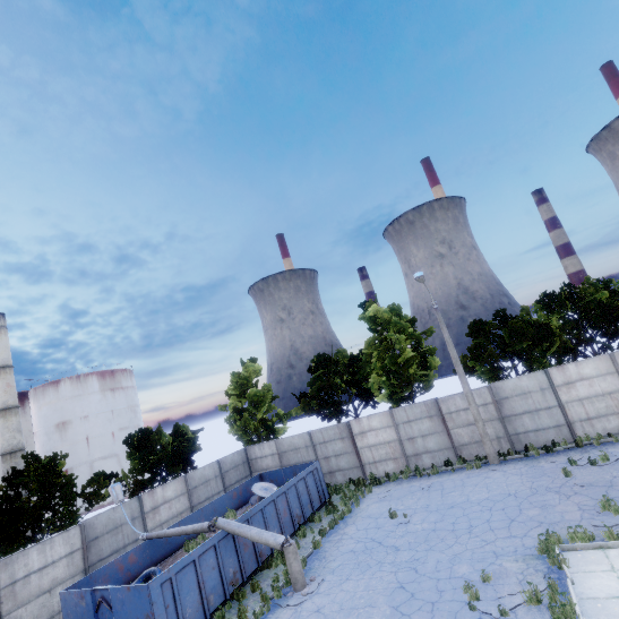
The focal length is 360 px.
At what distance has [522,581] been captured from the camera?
365 inches

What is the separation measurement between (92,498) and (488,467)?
20.2 meters

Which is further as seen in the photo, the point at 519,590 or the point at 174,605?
the point at 174,605

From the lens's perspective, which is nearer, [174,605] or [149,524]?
[174,605]

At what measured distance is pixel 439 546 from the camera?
12226mm

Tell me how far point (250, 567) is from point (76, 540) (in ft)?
25.4

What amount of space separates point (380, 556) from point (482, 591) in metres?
4.25

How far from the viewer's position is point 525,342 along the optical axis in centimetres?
2157

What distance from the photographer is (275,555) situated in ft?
50.1

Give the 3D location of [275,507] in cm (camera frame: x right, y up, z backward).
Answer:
(-153, -912, -1658)

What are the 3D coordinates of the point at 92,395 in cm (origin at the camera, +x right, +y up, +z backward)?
(-2909, -1172, -4931)

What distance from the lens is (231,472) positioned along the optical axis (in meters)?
24.6

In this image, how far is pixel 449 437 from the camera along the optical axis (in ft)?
66.9

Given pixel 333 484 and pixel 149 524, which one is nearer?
pixel 149 524

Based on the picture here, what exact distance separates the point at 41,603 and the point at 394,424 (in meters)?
17.8

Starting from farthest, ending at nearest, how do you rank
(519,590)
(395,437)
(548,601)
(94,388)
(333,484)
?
1. (94,388)
2. (333,484)
3. (395,437)
4. (519,590)
5. (548,601)

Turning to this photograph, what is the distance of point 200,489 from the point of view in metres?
22.1

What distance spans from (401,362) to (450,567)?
1258 cm

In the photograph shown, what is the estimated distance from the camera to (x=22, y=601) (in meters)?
13.5

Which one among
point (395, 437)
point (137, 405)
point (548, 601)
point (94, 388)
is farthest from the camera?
point (137, 405)

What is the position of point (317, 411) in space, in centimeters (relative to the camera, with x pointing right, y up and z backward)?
(73, -882, -3092)

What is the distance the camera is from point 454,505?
1502 cm

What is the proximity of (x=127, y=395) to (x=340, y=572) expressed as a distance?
161 ft
